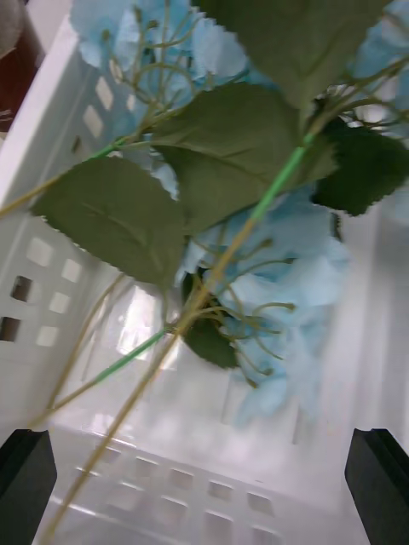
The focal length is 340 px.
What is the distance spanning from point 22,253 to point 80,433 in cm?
13.6

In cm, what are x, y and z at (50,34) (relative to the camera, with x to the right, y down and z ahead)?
(-16.6, -26.0, 36.0)

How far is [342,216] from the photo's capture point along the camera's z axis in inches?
11.18

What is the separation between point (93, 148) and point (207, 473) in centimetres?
25.2

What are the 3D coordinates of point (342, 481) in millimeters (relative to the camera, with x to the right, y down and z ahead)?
(98, 146, 231)

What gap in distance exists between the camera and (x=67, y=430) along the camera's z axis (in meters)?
0.243

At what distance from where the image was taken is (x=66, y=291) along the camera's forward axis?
0.256 m

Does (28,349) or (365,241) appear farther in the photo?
(365,241)

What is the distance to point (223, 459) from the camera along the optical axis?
0.235 metres

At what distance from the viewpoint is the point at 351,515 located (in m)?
0.226

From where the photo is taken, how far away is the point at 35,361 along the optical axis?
0.779ft

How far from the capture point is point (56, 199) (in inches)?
7.72

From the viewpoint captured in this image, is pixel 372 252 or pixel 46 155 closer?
pixel 46 155

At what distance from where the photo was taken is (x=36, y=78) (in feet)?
0.671

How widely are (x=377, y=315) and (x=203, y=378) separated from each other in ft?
0.471

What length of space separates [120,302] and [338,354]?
175 mm

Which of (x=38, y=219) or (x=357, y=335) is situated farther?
(x=357, y=335)
